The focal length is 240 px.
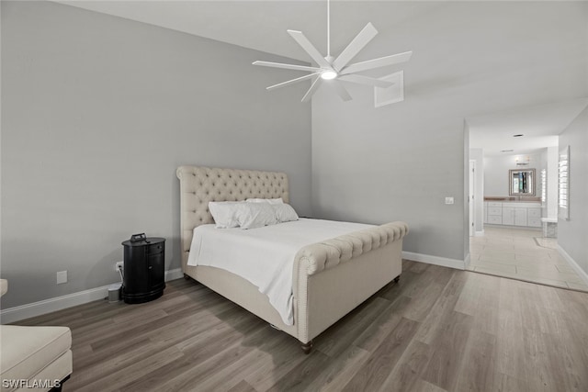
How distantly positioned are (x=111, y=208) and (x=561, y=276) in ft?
18.6

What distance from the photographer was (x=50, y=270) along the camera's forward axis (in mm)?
2383

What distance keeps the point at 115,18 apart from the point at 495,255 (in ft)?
21.3

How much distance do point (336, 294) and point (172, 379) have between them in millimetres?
1255

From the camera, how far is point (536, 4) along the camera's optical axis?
2777mm

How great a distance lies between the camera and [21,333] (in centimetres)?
119

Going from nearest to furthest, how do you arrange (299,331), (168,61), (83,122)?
(299,331), (83,122), (168,61)

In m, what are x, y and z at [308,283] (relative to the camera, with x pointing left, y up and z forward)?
(-0.10, -0.61, 1.68)

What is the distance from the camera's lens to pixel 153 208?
9.93 ft

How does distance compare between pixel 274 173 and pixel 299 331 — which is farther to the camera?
pixel 274 173

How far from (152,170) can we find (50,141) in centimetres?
92

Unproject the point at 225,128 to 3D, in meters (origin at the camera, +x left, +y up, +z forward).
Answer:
(1.04, 1.02, 3.67)

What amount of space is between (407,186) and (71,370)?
4.13 m

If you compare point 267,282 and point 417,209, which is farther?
point 417,209

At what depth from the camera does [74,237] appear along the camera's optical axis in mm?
2514

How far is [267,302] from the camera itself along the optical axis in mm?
1969

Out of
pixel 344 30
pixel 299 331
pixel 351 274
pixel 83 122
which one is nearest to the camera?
pixel 299 331

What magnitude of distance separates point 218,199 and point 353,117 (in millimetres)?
2851

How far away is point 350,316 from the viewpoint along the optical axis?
226 centimetres

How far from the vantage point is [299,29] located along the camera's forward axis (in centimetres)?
368

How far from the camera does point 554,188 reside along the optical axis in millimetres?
5863

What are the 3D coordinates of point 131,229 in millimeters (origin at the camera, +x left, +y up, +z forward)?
(1933, -405, 2863)
